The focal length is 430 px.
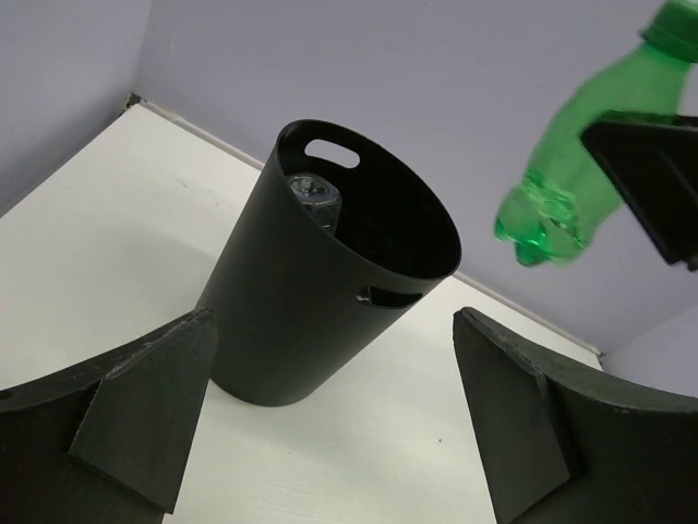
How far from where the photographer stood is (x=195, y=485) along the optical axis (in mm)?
377

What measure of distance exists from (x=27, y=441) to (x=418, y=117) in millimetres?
731

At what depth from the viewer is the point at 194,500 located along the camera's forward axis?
36.9 cm

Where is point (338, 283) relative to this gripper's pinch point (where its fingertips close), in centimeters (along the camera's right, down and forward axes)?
(-0.4, -0.5, 17.6)

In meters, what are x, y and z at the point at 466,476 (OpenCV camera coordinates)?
(0.148, 0.271, 0.551)

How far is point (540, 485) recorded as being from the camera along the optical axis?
0.269 feet

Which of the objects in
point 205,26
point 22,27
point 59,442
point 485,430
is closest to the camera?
point 59,442

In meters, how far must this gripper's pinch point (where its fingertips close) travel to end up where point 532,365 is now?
0.07

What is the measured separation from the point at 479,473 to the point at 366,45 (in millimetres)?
638

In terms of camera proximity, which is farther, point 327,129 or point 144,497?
point 327,129

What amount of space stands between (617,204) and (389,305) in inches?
7.04

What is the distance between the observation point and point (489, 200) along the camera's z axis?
81.6cm

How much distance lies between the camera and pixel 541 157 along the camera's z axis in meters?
0.25

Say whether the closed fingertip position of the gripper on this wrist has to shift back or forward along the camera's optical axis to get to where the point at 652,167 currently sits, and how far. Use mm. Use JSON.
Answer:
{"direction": "forward", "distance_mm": 49}

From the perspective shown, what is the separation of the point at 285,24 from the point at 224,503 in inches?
24.97

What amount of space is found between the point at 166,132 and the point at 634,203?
0.67 metres

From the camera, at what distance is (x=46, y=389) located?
0.08 metres

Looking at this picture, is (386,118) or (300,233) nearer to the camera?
(300,233)

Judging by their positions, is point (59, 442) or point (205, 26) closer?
point (59, 442)

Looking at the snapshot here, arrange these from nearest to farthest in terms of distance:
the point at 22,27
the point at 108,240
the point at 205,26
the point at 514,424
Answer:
the point at 514,424 < the point at 22,27 < the point at 108,240 < the point at 205,26

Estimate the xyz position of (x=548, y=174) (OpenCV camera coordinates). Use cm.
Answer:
(11.3, -5.4, 24.5)

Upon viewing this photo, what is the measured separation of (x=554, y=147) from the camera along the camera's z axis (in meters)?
0.24

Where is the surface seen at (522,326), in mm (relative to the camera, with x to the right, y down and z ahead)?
(371, 128, 925)

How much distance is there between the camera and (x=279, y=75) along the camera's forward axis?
0.69 m

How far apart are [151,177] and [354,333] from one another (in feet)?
1.33

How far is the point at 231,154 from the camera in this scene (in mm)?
773

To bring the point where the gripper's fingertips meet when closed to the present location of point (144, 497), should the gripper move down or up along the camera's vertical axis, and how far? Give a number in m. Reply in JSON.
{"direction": "down", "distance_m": 0.038}
